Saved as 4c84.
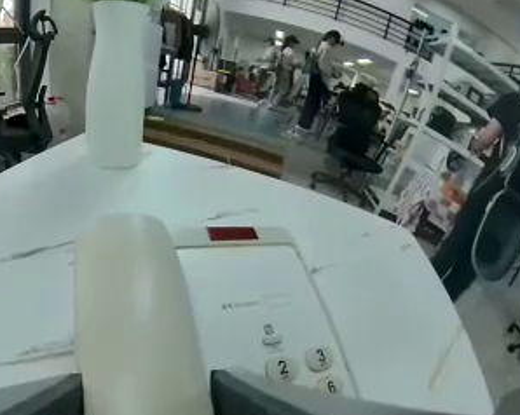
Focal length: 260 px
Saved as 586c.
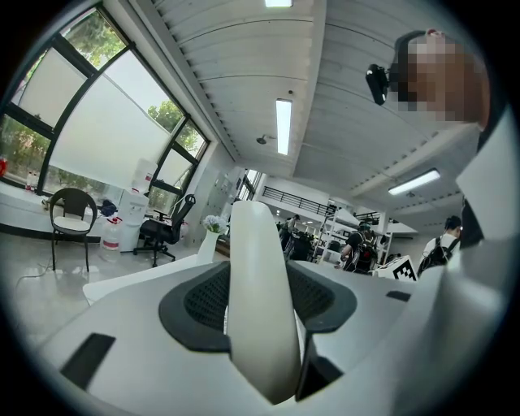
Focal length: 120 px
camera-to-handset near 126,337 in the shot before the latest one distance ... 0.079 metres
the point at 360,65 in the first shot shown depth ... 4.152 metres
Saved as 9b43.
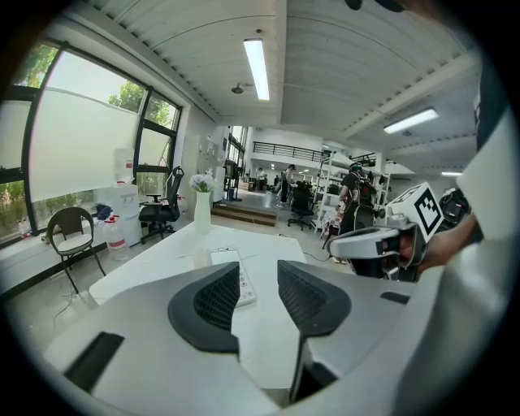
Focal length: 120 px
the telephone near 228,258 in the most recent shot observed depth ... 0.405 metres
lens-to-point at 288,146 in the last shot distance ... 4.028 metres
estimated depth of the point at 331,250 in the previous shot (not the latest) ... 2.572 metres
